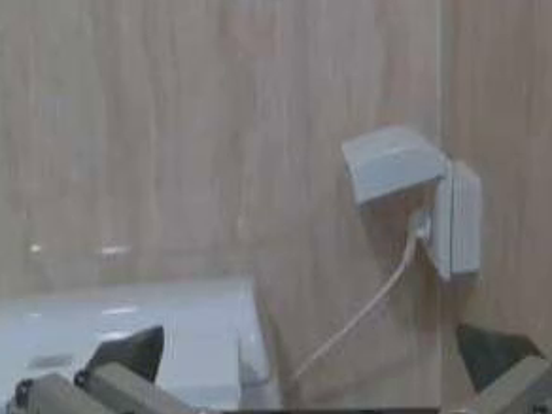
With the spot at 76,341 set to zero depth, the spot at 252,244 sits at twenty-two centimetres.
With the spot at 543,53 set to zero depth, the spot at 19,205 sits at twenty-eight centimetres.
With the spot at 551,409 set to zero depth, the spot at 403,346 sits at seventy-five centimetres.
